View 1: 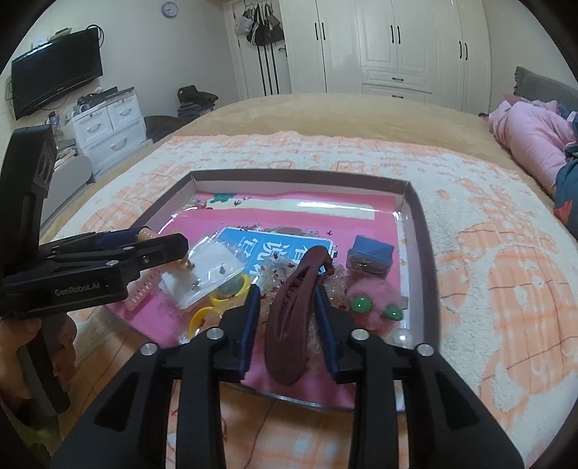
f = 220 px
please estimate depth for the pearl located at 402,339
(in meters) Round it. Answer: About 0.10 m.
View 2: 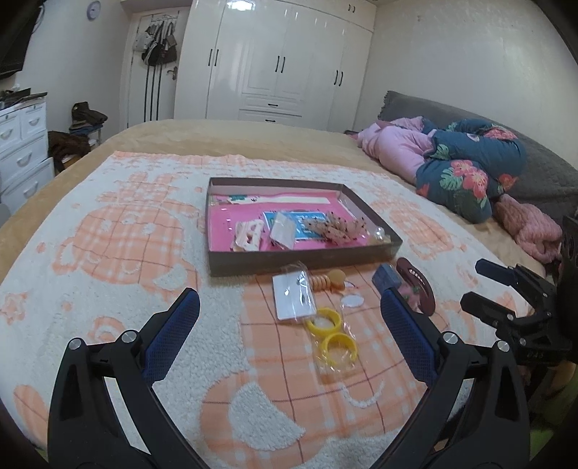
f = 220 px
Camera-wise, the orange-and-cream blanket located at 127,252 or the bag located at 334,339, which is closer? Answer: The bag.
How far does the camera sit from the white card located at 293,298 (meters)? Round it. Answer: About 0.23 m.
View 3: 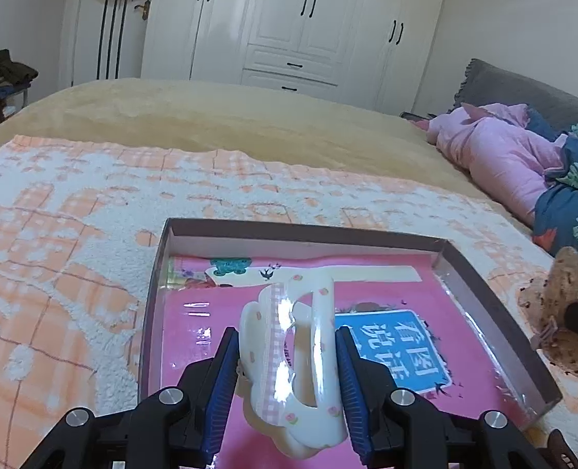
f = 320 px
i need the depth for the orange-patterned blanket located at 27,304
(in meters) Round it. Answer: About 0.17 m.
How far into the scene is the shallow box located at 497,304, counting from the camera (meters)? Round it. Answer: About 0.26 m.
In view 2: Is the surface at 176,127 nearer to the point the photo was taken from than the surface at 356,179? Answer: No.
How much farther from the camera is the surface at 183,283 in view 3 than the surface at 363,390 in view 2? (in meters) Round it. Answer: 0.09 m.
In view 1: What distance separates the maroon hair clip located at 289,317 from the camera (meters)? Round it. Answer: About 0.12 m.
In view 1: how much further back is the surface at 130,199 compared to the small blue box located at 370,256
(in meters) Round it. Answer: About 0.20 m.
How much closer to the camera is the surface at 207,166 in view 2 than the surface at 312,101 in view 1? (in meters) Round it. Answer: 0.38 m.
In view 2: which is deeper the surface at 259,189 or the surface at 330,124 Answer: The surface at 330,124.
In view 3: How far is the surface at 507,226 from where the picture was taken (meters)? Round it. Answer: About 0.57 m.
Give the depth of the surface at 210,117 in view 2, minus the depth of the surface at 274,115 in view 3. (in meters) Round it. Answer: 1.38 m.
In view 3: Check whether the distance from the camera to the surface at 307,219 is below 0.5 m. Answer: Yes.
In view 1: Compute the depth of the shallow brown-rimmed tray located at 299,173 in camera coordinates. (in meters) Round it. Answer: About 0.26 m.
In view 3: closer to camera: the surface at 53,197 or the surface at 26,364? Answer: The surface at 26,364.
